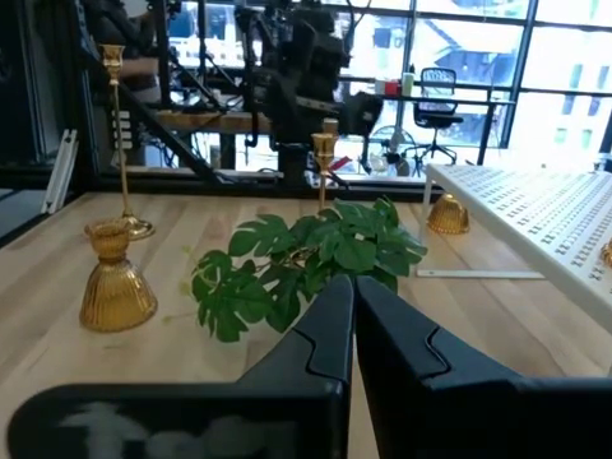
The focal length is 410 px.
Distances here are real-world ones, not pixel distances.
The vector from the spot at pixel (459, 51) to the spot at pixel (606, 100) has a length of 144 centimetres.
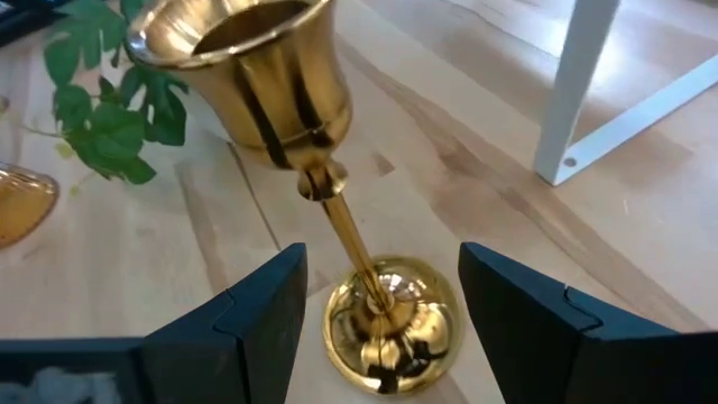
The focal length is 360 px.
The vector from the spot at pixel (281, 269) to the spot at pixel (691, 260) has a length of 19 centimetres.
